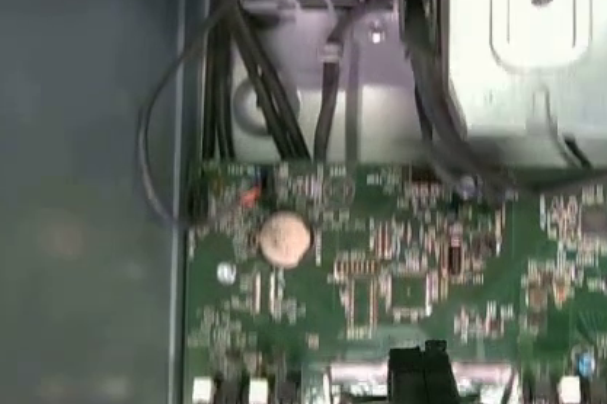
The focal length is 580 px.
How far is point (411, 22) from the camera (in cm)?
17.0
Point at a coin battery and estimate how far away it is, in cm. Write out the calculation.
Pixel: (284, 240)
Edge pixels: (268, 261), (301, 215)
Size in the image = sqrt((301 - 268)**2 + (261 - 215)**2) = 57 px
Physical size ~ 2.2 cm
Depth = focal length * physical size / size in the image = 580 * 2.2 / 57 = 22.4 cm
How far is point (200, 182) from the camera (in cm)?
22.7
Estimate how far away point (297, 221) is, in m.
0.224
